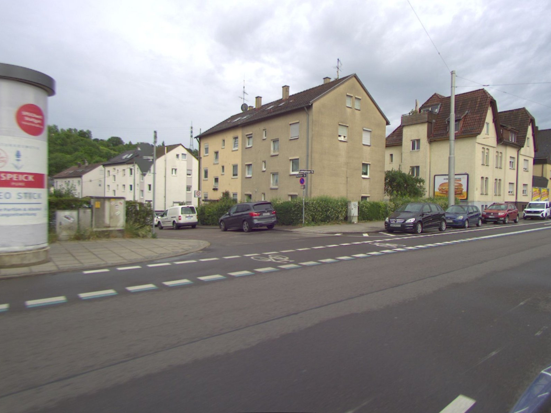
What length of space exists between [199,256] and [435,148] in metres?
37.4

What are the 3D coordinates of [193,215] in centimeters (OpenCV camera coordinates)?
(-645, 67, 2686)

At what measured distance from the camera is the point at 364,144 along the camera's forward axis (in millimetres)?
28481

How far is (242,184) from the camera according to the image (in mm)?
32658

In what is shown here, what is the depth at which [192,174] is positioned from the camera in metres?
60.5

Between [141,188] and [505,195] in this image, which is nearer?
[505,195]

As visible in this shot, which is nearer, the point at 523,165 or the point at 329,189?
the point at 329,189

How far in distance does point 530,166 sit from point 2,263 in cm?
5604

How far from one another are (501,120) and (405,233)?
30.7 m

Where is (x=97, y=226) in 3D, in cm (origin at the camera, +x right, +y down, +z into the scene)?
(-625, 67, 1210)

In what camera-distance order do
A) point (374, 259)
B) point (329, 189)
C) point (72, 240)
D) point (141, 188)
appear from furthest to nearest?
point (141, 188), point (329, 189), point (72, 240), point (374, 259)

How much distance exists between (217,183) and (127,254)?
90.7ft

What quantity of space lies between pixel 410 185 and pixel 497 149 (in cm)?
1609

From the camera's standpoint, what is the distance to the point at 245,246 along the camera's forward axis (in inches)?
479

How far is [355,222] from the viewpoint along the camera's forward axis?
21913 mm

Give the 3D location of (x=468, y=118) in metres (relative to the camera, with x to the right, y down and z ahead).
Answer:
(21.13, -9.27, 37.27)

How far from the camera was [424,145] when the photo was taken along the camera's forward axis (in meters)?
39.9

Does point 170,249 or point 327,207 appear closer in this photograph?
point 170,249

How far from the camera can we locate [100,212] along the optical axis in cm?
1214

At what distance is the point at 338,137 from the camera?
86.8 feet

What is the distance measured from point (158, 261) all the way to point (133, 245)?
2.58 m

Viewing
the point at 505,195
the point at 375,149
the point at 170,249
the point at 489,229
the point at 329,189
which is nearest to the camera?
the point at 170,249

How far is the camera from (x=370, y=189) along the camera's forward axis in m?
29.1
